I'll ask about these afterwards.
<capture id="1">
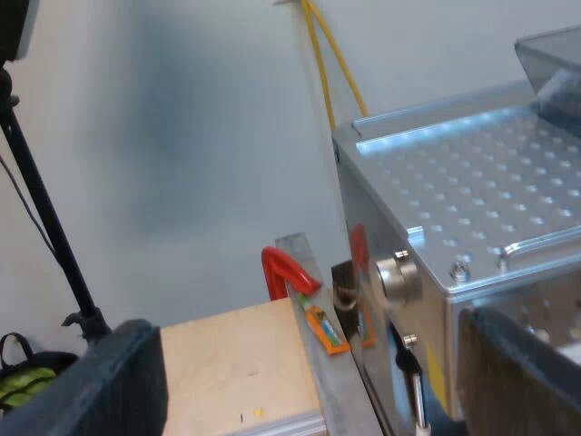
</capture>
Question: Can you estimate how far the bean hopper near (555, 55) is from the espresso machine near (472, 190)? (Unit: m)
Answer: 0.128

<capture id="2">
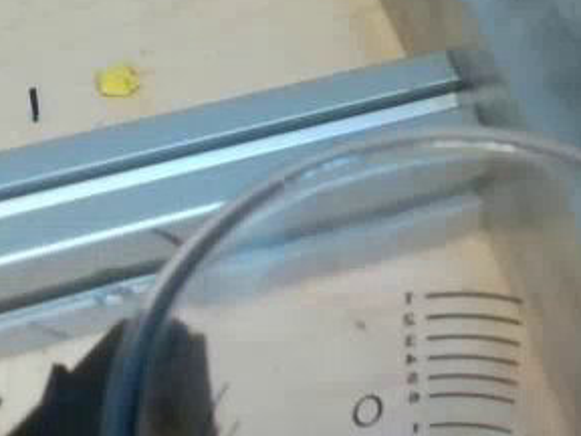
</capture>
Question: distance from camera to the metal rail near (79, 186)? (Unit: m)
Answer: 0.246

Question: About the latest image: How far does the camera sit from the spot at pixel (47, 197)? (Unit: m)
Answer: 0.245

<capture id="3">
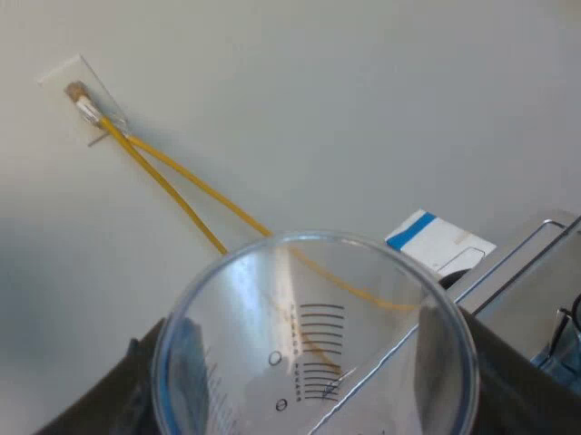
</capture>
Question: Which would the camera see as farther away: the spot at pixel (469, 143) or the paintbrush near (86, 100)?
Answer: spot at pixel (469, 143)

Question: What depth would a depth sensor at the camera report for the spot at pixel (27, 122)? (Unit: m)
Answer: 0.824

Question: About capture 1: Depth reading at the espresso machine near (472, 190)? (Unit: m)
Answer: 0.367

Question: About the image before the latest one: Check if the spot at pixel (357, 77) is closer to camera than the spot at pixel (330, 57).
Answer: Yes.

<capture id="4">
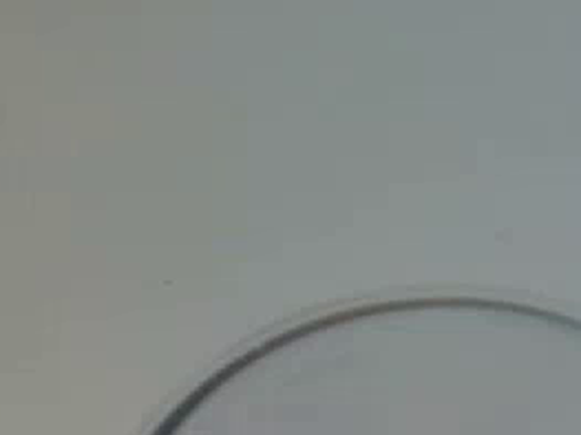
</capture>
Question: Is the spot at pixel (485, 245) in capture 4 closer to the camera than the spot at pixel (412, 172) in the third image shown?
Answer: Yes.

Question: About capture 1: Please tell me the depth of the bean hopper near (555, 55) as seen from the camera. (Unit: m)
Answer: 0.402

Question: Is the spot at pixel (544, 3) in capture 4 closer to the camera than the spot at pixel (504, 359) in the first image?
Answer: No.

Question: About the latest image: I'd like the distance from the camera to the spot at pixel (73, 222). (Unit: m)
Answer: 0.908

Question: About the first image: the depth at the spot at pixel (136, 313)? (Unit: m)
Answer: 1.402

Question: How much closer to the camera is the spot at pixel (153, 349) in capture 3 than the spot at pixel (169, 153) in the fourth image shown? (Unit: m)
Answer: 0.816

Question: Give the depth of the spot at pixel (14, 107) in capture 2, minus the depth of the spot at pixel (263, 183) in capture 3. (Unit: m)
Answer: -0.727

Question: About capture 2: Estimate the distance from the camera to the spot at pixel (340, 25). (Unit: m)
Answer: 0.313

